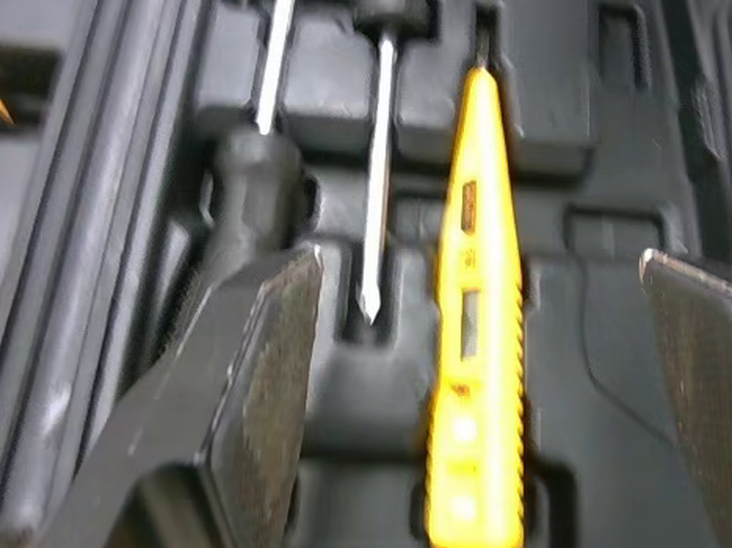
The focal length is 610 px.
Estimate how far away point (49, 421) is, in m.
0.10
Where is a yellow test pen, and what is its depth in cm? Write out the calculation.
Position in the image: (472, 368)
Edges: (439, 308), (522, 308)
Apparent size = 522 − 439 = 83 px
Real size ≈ 1.8 cm
Distance = focal length × real size ÷ apparent size = 610 × 1.8 ÷ 83 = 13.2 cm
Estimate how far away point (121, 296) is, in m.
0.11
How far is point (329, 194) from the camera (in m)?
0.14
